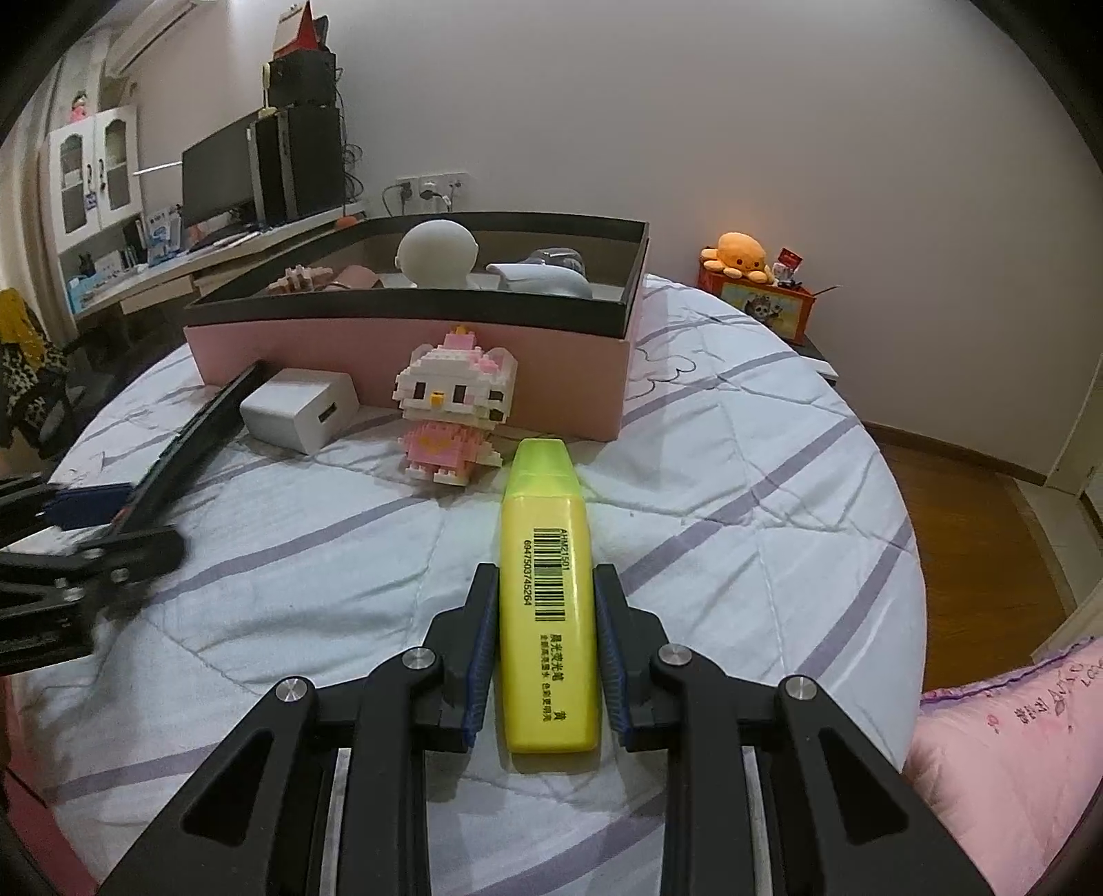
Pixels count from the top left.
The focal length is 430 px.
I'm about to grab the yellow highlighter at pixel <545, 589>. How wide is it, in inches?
0.9
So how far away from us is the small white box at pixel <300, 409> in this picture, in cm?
15.4
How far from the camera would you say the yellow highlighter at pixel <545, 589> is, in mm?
97
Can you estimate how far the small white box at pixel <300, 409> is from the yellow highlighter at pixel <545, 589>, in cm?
12.7
